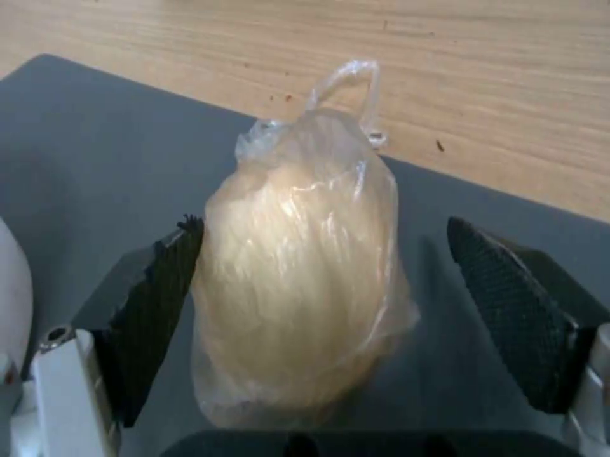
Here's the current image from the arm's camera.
**Question:** the depth at the large dark grey rectangular mat at pixel (x=76, y=146)?
a: 12 centimetres b: 21 centimetres
**Answer:** b

**Question:** the depth at the spot at (x=370, y=416)?
a: 5 centimetres b: 11 centimetres
**Answer:** b

**Question:** the depth at the spot at (x=502, y=145)?
a: 10 centimetres b: 16 centimetres
**Answer:** b

